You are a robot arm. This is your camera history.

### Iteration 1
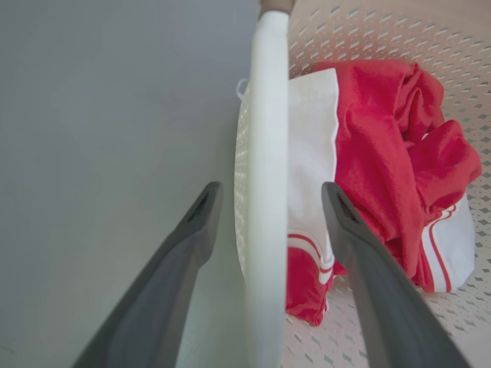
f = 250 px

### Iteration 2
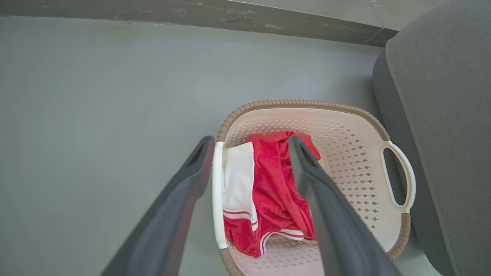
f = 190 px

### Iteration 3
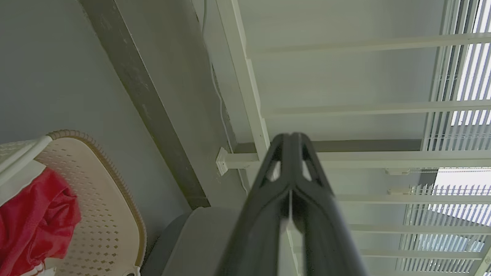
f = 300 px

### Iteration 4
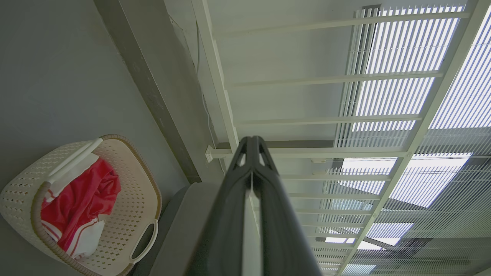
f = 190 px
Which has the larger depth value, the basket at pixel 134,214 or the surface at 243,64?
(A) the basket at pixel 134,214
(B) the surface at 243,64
(B) the surface at 243,64
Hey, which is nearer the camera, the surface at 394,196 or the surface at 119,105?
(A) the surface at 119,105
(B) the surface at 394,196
(A) the surface at 119,105
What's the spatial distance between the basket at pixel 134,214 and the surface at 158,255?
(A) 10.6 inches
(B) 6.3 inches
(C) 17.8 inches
(B) 6.3 inches
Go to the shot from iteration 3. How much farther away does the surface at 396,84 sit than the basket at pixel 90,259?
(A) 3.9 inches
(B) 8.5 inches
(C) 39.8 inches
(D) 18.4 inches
(D) 18.4 inches
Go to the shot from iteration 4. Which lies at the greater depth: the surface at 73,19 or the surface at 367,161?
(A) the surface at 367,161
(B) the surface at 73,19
(A) the surface at 367,161
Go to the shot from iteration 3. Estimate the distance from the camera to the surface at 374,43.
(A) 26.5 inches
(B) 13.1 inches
(A) 26.5 inches
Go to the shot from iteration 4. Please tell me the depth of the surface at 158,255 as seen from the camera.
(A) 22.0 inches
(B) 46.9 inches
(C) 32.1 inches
(A) 22.0 inches
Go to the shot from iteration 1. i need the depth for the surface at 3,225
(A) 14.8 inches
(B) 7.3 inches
(B) 7.3 inches
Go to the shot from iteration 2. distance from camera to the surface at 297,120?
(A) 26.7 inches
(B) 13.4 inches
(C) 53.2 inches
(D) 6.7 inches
(B) 13.4 inches
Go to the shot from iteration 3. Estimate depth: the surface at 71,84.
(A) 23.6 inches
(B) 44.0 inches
(A) 23.6 inches
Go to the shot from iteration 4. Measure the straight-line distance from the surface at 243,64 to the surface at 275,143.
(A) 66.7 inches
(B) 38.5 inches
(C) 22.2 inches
(C) 22.2 inches
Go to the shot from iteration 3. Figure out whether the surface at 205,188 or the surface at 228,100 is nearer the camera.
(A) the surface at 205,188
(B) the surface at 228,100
(A) the surface at 205,188
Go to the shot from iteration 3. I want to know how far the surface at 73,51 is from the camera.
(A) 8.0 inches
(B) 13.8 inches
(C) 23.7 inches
(C) 23.7 inches
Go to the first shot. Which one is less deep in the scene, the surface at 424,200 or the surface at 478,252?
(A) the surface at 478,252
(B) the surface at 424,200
(B) the surface at 424,200
